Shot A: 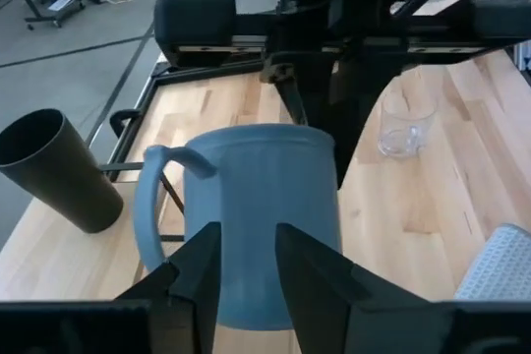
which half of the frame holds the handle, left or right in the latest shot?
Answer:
Left.
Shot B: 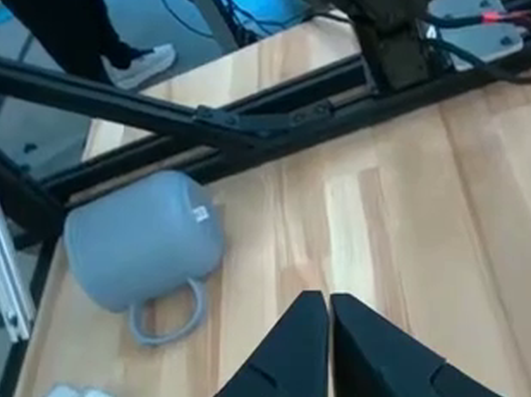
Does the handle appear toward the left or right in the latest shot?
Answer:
Left.
